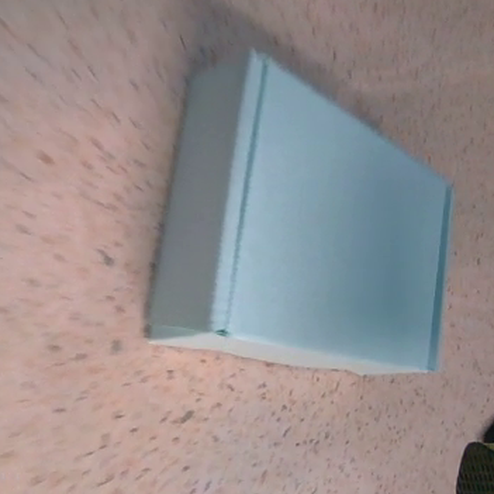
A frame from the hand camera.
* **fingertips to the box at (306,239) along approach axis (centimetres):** 12.6
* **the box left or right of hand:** right
